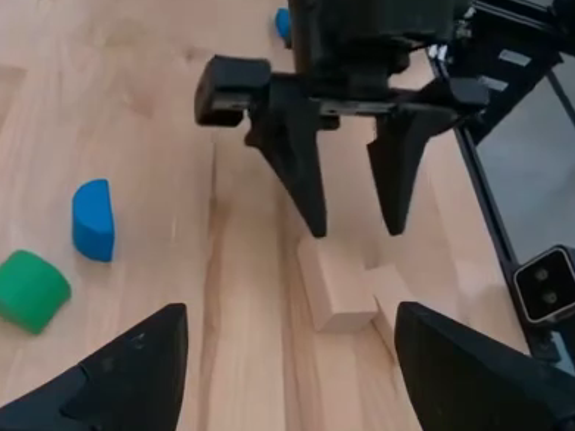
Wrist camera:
If the column index for the blue block at pixel (91, 214) were accidentally copied from the plain tan block at pixel (344, 309), would it be too small or too large, with columns numbered left to right?
=> too large
If a gripper meant to grasp the rightmost of the plain tan block at pixel (344, 309) or the blue block at pixel (91, 214) in the image slipped onto the other one, which did it end up grasping?
=> the blue block
